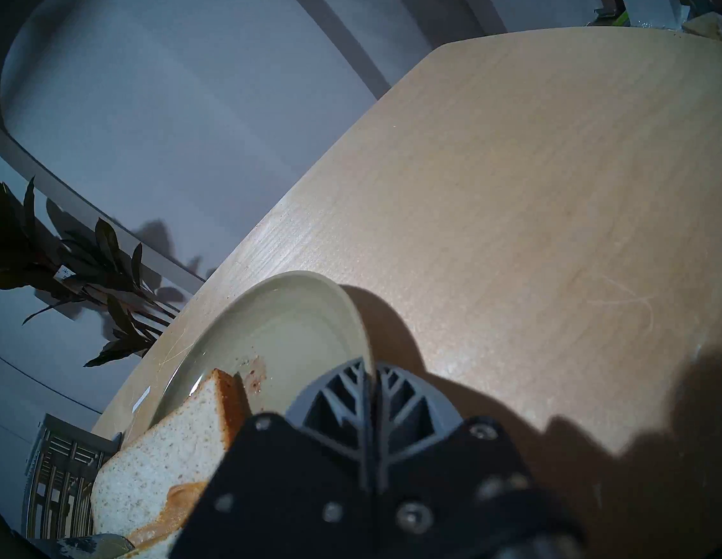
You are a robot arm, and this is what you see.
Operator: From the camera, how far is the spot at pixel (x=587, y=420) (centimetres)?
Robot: 7.5 centimetres
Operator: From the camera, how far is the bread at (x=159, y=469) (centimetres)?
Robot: 13.3 centimetres
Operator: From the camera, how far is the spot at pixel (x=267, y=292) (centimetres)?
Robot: 19.2 centimetres
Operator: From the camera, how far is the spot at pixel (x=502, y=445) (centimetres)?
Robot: 6.3 centimetres
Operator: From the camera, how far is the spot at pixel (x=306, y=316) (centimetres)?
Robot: 16.6 centimetres
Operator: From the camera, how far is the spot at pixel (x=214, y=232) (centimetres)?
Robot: 161.0 centimetres
